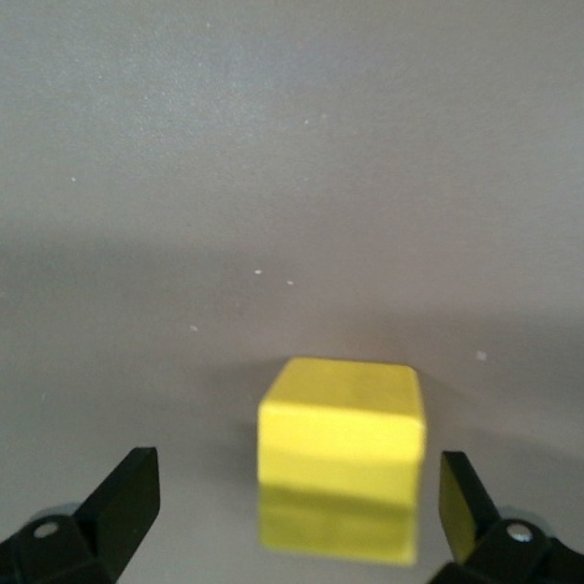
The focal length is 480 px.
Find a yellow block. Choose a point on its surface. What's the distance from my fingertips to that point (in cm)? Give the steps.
Where the fingertips would meet: pixel (303, 463), depth ≈ 16.4 cm
Yellow block: pixel (344, 458), depth ≈ 14.1 cm
Forward = object depth − fingertip depth = 14.1 − 16.4 = -2.3 cm
Right of the fingertips ≈ 1.3 cm
Down from the fingertips ≈ -1.0 cm
Total distance = √(forward² + right² + down²) = √((-2.3)² + 1.3² + (-1.0)²) = 2.8 cm
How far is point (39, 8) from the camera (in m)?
0.176
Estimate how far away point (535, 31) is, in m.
0.161
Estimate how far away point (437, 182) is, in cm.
17.2
